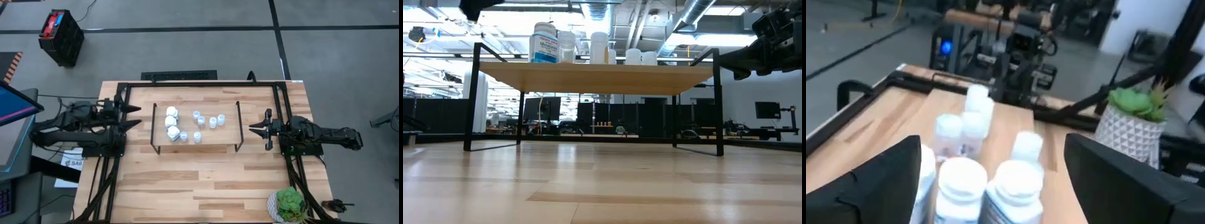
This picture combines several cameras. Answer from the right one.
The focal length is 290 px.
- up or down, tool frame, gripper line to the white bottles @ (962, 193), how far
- down: 93 millimeters
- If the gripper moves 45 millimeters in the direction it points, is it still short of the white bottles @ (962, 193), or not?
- yes
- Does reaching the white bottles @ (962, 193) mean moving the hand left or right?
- left
